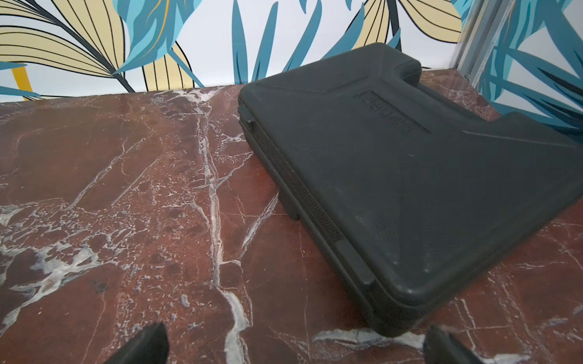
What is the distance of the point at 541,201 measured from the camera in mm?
159

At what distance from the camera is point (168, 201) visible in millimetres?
255

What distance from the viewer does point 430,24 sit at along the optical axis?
39.7 cm

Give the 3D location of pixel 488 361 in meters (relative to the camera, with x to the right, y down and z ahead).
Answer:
(0.121, 0.103, 0.162)

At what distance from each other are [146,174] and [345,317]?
0.234m

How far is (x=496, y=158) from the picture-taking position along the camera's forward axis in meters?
0.182

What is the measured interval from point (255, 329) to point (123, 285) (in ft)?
0.355

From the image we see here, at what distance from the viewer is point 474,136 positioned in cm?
19.8

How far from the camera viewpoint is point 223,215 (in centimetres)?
24.1

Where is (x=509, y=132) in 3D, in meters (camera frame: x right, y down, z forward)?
(0.163, -0.034, 0.199)

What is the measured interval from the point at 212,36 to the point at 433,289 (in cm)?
39.9

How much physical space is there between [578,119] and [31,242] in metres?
0.553

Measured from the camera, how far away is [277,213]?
0.241 meters

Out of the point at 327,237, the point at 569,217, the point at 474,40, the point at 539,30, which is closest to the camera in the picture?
the point at 327,237

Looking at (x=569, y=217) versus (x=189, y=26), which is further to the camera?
(x=189, y=26)

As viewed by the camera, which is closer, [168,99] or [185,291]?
[185,291]

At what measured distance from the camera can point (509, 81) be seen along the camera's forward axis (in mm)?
366

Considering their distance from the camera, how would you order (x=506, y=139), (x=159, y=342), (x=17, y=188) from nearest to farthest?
(x=159, y=342)
(x=506, y=139)
(x=17, y=188)

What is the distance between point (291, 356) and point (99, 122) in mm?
351

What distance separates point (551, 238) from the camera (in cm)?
21.4

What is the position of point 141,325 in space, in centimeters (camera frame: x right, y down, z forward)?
(-10.5, 9.3, 18.3)

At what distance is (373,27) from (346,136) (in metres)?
0.273
